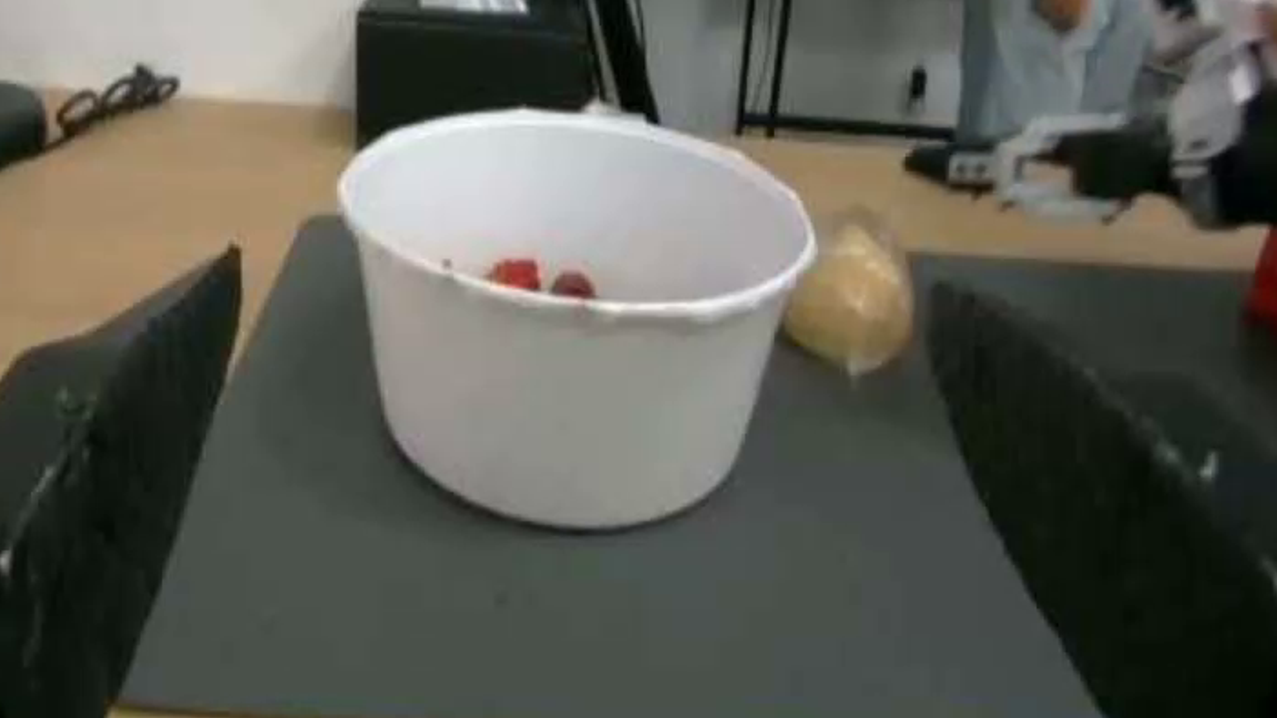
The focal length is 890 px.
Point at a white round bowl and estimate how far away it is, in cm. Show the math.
Pixel: (569, 414)
Endpoints: (362, 259), (761, 373)
Apparent size = √((761 - 362)² + (373 - 259)²) = 415 px
True size ≈ 18.5 cm
Depth = focal length × true size / apparent size = 890 × 18.5 / 415 = 39.7 cm
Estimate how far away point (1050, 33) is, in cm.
169.6
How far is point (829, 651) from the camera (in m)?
0.35
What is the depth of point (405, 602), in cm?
37.2
